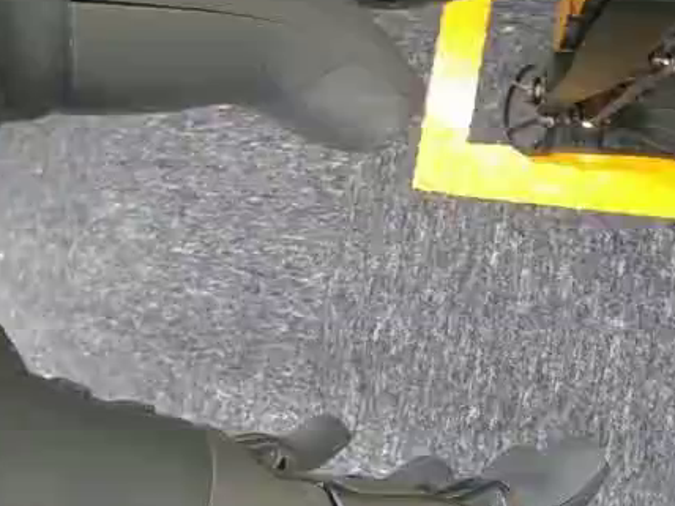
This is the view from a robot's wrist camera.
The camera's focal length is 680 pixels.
| camera range to point 548,156 (mm) | 724 |
| camera range to point 568,311 (mm) | 695 |
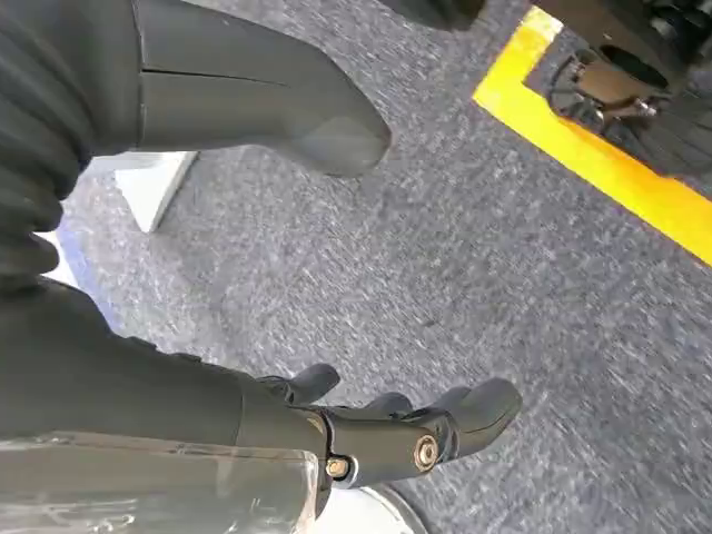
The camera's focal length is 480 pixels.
| camera range to point 562,266 (mm) | 674 |
| camera range to point 172,178 (mm) | 1294 |
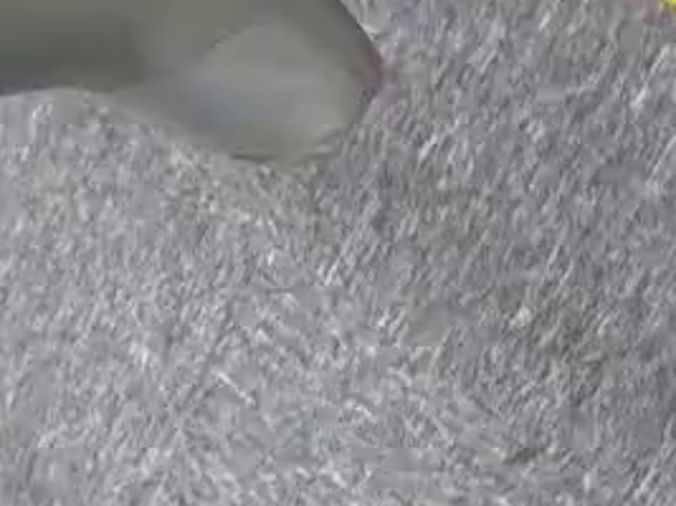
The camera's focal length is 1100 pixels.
| camera range to point 72,471 (mm) | 1108 |
| camera range to point 398,393 (mm) | 876 |
